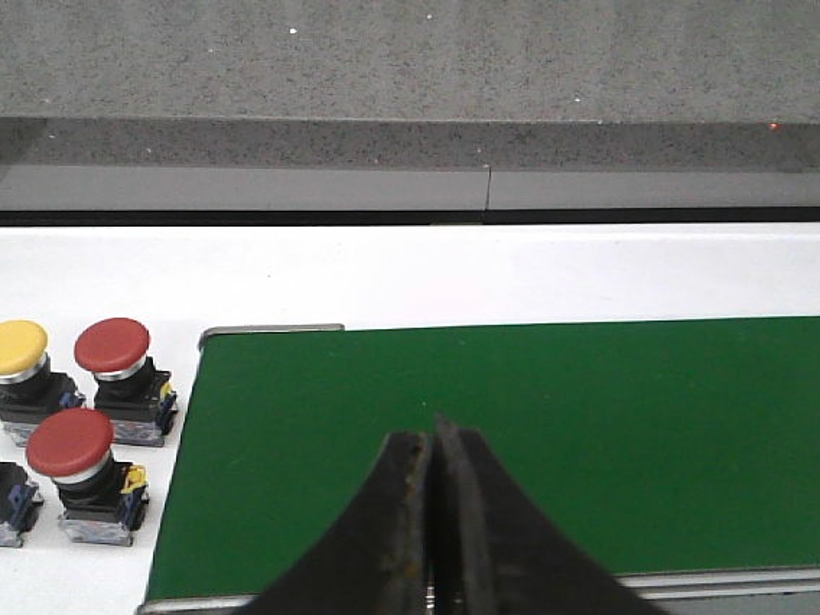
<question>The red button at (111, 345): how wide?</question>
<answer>around 1.5 in</answer>
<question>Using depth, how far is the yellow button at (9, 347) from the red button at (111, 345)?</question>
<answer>around 2.0 in</answer>
